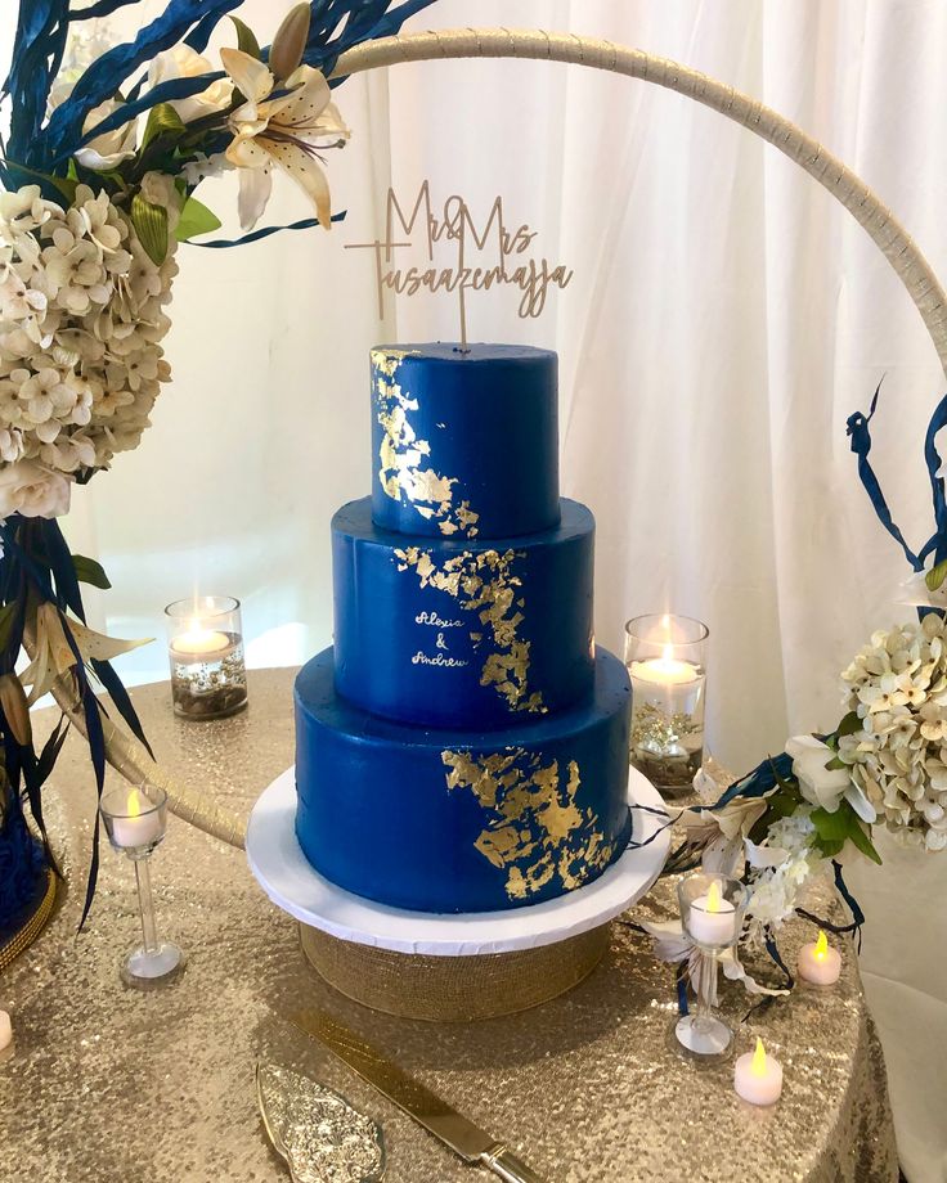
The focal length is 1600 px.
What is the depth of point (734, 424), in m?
1.676
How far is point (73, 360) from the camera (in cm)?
102.5
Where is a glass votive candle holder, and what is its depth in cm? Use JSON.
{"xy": [667, 697], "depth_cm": 152.0}
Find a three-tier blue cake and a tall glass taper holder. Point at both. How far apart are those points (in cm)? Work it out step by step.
Three-tier blue cake: pixel (462, 653), depth ≈ 114.2 cm
Tall glass taper holder: pixel (140, 844), depth ≈ 118.1 cm
Offset in the image plane ≈ 27.7 cm
Depth offset = 118.1 - 114.2 = 3.9 cm
Distance = √(offset in the image plane² + depth offset²) = √(27.7² + 3.9²) = 28.0 cm
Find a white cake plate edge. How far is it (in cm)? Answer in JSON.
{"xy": [447, 930], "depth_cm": 111.6}
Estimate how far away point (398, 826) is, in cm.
114.3
